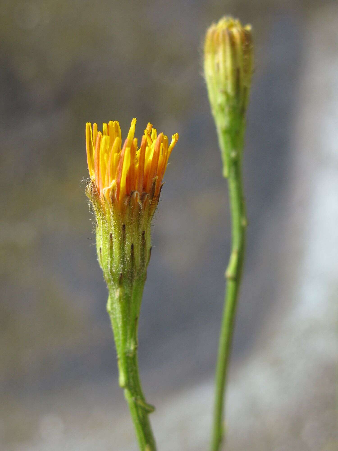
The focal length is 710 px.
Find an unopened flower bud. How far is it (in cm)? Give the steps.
Position in the image: (228, 79)
Endpoints: (227, 174), (228, 17)
Span in pixels = √((228 - 227)² + (174 - 17)²) = 157 px
Actual span ≈ 1.8 cm
Distance from the camera = focal length · actual span / span in pixels = 710 · 1.8 / 157 = 8.1 cm
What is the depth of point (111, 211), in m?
0.063
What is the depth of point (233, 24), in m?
0.082
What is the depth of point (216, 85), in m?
0.082
